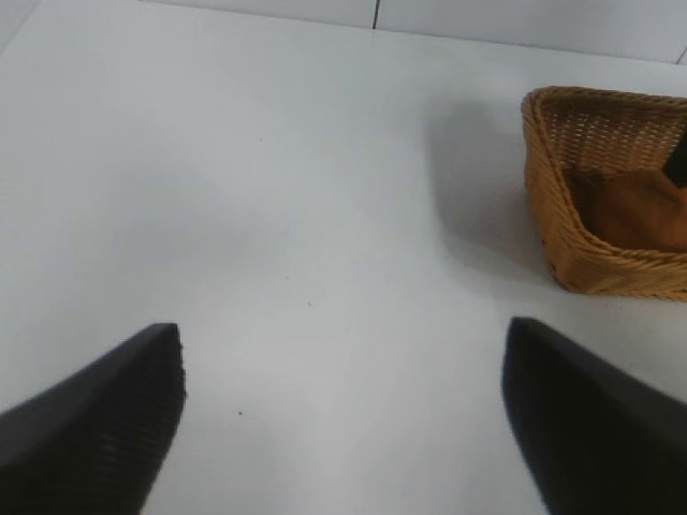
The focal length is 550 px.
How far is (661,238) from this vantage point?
413 millimetres

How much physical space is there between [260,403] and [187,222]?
170 millimetres

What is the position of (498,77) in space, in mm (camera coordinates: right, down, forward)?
(169, -189, 636)

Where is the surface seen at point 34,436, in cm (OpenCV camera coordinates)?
(-4.1, 2.5, 7.4)

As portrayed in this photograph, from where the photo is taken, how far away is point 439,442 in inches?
14.31

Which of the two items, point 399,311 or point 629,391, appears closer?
point 629,391

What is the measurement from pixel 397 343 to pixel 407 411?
0.051 meters

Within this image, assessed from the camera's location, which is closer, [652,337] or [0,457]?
[0,457]

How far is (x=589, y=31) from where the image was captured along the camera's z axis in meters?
0.663

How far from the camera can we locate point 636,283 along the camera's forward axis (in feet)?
1.335

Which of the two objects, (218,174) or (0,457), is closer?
(0,457)

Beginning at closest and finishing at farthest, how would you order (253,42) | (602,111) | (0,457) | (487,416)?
(0,457)
(487,416)
(602,111)
(253,42)

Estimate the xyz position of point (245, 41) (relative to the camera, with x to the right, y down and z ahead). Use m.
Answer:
(-0.118, -0.227, 0.626)

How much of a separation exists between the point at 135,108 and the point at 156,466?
48.9 centimetres

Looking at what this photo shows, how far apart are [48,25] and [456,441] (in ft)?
1.926

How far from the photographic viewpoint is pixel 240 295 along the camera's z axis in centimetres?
41.8

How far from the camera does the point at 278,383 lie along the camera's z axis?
37.7 centimetres

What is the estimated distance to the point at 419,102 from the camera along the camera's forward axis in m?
0.592

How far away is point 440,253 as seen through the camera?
0.466 metres

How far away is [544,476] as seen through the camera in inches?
4.19

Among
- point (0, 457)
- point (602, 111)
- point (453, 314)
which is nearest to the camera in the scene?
point (0, 457)

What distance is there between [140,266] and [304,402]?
167 mm

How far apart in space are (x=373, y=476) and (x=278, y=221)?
0.218m
